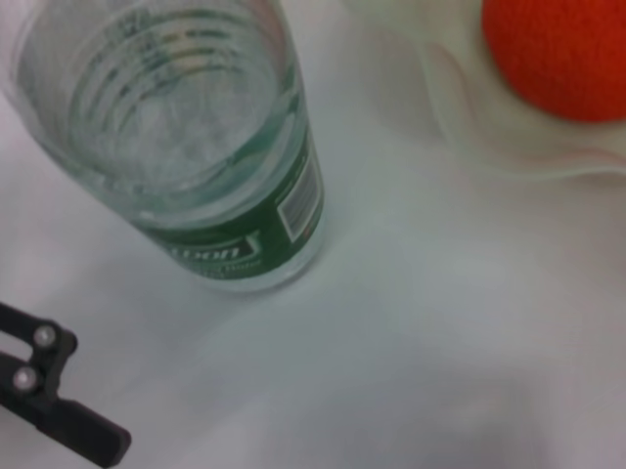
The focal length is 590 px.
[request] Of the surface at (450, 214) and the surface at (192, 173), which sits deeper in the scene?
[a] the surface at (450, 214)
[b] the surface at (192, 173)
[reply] [a]
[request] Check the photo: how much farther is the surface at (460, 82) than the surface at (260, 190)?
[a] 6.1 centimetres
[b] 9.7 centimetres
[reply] [b]
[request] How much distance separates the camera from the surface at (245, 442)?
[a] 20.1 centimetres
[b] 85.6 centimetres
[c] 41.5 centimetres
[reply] [a]
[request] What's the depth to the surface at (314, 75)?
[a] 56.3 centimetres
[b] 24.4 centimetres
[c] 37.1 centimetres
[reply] [b]
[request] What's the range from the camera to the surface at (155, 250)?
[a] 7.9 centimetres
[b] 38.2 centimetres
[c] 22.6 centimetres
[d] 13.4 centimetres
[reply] [c]
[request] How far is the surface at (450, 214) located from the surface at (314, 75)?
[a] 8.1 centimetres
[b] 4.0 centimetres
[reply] [a]
